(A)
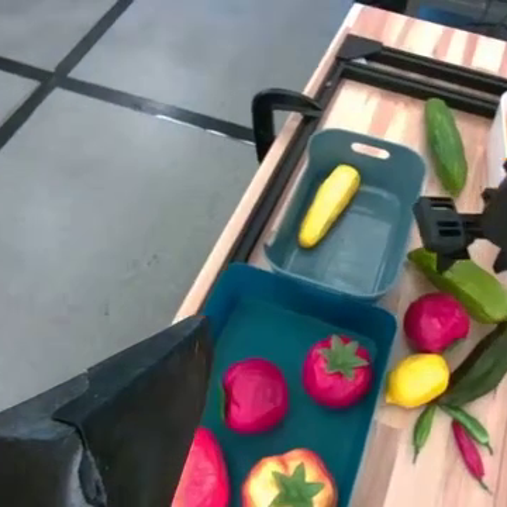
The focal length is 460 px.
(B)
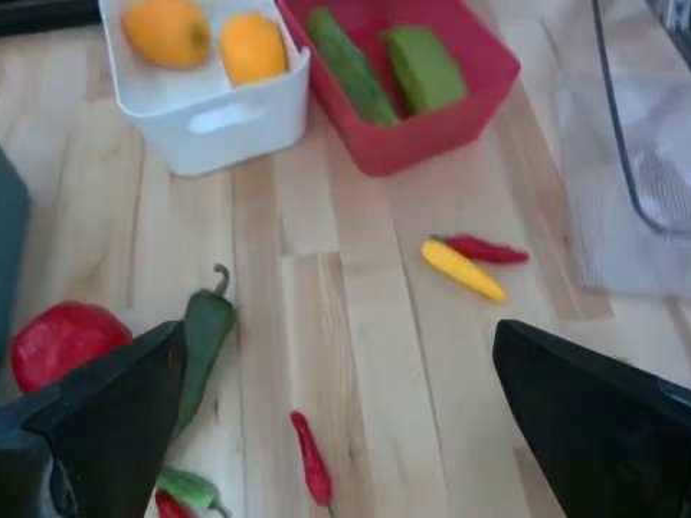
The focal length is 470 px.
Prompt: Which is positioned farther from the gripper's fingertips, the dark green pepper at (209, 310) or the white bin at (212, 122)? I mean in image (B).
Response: The white bin

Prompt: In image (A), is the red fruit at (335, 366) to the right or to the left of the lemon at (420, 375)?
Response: Left

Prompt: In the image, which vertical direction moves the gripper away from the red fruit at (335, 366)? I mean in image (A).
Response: Up

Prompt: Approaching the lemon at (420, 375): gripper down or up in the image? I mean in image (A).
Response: Down

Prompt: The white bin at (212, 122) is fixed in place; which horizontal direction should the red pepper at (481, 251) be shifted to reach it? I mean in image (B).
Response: Left

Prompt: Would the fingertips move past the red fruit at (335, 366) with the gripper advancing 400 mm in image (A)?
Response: Yep

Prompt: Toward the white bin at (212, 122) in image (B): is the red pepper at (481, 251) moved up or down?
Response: Up

